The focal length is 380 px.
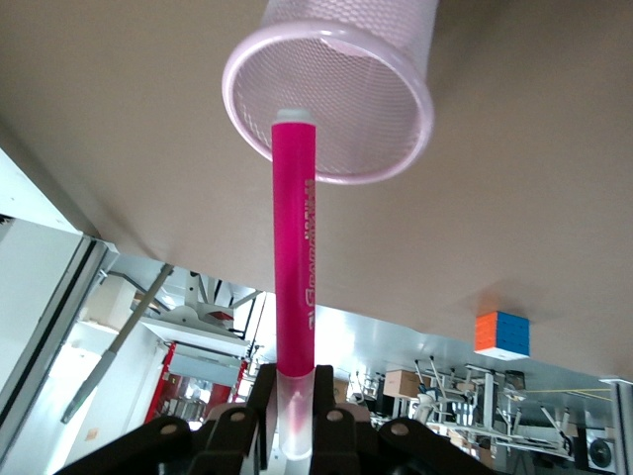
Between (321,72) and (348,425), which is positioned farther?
(321,72)

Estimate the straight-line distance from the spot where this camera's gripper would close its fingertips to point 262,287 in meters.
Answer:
0.595

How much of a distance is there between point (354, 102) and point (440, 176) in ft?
0.494

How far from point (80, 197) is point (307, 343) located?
52.5 centimetres

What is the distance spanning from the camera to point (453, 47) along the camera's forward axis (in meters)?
0.220

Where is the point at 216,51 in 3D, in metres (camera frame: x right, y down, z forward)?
(-0.070, -0.129, 0.258)

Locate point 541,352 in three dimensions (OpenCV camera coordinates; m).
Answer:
(0.450, 0.225, 0.771)

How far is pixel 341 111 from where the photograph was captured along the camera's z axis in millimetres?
205

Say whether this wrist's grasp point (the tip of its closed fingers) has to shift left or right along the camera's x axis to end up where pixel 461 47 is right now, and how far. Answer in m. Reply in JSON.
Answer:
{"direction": "right", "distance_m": 0.092}

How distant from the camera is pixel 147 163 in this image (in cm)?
41.1

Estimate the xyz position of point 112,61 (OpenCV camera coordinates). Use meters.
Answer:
(-0.156, -0.135, 0.286)

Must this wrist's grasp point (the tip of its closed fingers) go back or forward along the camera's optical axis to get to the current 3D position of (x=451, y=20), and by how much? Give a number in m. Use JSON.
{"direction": "forward", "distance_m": 0.042}

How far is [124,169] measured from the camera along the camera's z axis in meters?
0.433

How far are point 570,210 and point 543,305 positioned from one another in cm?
25.6

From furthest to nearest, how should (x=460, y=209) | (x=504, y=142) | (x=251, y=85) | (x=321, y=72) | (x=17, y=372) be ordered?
(x=17, y=372), (x=460, y=209), (x=504, y=142), (x=321, y=72), (x=251, y=85)

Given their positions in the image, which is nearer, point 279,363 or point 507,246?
point 279,363

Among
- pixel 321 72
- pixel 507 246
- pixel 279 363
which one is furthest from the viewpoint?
pixel 507 246

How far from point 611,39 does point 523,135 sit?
0.250ft

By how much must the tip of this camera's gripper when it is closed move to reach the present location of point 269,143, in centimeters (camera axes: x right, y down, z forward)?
(-1.4, -10.9, 1.9)

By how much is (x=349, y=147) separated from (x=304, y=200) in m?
0.080

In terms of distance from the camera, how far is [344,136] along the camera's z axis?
0.658 ft

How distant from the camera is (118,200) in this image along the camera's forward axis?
51.4 cm

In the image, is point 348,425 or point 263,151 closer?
point 348,425

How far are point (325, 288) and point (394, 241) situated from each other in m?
0.243

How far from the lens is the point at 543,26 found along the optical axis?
19.9cm

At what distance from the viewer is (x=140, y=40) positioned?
26.1 cm

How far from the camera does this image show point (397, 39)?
0.413ft
